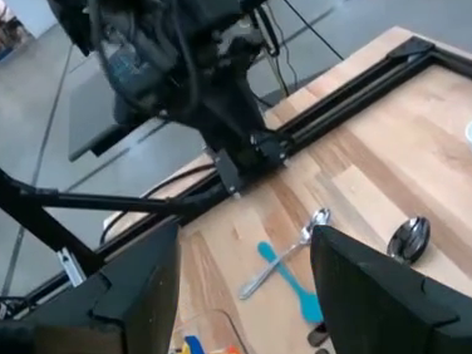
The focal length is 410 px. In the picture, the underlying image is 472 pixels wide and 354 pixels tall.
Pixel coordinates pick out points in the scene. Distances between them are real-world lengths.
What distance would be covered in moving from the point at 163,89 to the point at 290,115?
1.564ft

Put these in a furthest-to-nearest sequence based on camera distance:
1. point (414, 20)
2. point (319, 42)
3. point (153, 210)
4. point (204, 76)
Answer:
point (319, 42) > point (414, 20) > point (153, 210) > point (204, 76)

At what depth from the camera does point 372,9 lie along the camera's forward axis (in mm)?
2847

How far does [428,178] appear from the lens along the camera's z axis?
578 millimetres

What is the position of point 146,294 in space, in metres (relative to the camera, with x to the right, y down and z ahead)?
(-0.016, 0.020, 0.070)

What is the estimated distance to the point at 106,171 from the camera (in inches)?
118.19

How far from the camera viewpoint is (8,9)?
17.389ft

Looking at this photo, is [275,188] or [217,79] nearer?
[217,79]

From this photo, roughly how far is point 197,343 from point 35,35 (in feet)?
20.49

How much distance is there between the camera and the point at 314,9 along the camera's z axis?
334.0 centimetres

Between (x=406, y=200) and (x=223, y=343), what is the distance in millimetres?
316

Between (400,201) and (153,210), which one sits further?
(153,210)

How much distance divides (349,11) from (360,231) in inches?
109.94

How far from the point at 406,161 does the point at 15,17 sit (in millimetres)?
6173

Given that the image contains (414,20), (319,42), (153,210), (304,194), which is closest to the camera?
(304,194)

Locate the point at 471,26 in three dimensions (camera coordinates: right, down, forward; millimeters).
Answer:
(1232, -788, 2196)

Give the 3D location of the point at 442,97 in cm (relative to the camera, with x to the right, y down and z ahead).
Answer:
(33.1, -12.9, 67.3)

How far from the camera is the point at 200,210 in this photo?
2.496 feet

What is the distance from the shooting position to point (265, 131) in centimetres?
76.5

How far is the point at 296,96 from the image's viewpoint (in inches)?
34.51

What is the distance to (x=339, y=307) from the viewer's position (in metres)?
0.09

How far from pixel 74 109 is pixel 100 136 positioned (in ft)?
1.12

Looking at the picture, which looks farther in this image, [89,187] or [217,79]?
[89,187]
